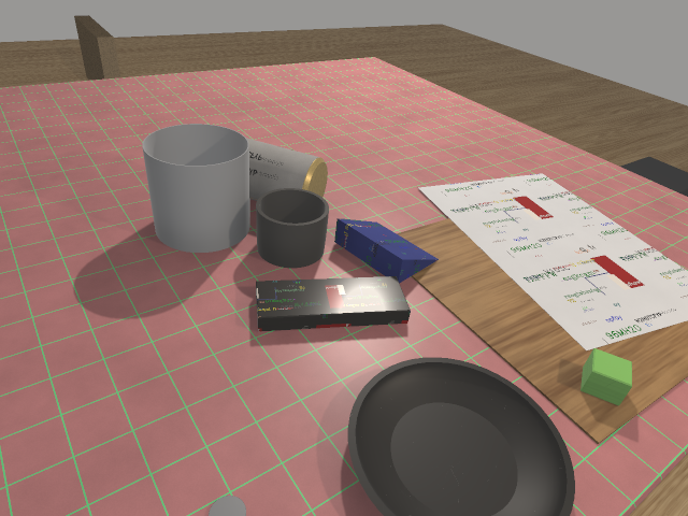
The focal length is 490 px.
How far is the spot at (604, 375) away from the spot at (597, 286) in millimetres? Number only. 158
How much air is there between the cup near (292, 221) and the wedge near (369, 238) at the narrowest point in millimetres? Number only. 12
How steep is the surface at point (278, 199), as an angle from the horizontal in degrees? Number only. 90
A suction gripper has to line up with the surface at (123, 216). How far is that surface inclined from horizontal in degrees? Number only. 0
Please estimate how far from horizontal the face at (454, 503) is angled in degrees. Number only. 0
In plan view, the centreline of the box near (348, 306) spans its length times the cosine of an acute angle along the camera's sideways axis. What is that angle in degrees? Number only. 10
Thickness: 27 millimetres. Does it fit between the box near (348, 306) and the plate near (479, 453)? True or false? True.
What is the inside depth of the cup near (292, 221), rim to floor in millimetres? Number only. 48
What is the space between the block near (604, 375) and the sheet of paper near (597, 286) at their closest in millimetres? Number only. 23
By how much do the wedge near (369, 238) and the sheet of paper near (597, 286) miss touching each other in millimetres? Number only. 57
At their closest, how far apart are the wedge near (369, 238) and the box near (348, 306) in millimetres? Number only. 6
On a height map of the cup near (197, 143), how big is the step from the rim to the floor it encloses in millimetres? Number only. 92
